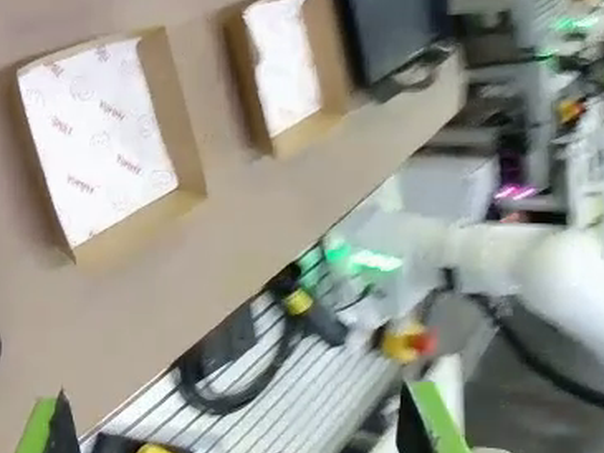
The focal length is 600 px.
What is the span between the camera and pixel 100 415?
1.432 ft

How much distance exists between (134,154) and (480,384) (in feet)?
11.61

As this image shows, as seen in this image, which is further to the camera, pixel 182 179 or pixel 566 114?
pixel 566 114

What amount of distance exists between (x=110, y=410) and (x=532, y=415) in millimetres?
3380

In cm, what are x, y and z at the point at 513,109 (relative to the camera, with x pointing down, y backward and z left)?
(-49.2, -244.2, -91.5)

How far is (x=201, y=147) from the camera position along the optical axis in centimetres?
50.3

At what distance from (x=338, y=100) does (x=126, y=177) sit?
0.928 feet

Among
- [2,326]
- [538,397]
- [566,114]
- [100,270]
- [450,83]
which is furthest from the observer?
[538,397]

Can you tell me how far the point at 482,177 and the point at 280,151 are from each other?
1880 mm

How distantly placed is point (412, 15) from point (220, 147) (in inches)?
14.82

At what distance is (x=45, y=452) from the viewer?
0.11m

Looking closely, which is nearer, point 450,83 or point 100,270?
point 100,270

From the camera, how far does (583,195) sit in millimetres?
2438

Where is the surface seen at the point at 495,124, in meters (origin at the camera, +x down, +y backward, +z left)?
(-0.434, -2.491, -0.844)

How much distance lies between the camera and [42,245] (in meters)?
0.38

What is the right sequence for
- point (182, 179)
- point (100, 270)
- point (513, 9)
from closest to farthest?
point (100, 270) → point (182, 179) → point (513, 9)

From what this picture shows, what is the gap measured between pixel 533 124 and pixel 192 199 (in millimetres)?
2239

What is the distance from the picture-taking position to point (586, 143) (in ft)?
7.96

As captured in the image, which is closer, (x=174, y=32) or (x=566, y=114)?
(x=174, y=32)

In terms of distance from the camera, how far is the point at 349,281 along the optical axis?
3.167ft

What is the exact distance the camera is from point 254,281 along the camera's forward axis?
577 mm

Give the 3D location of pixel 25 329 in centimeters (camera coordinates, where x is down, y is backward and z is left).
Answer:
(7.3, -37.8, 18.8)

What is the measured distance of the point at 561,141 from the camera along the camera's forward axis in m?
2.45
